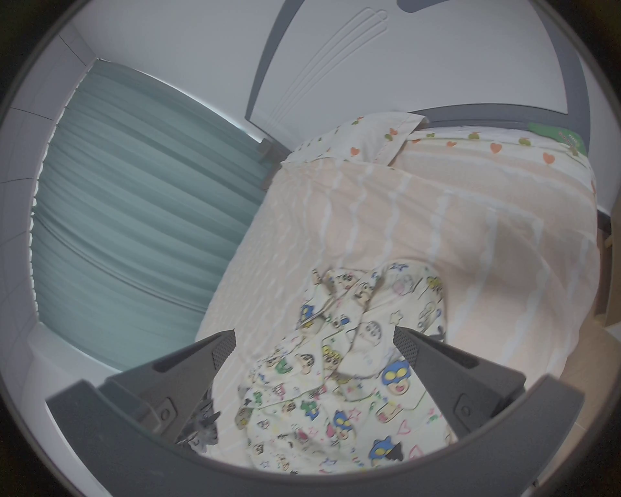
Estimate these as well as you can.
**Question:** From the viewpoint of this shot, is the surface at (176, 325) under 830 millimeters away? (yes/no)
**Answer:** No.

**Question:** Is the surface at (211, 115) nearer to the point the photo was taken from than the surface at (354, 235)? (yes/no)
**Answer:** No.

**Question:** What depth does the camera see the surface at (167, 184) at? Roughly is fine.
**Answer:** 1074 millimeters.

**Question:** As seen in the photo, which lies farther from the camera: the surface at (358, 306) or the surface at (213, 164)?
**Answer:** The surface at (213, 164).

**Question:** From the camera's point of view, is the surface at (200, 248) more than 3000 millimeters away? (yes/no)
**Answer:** No.

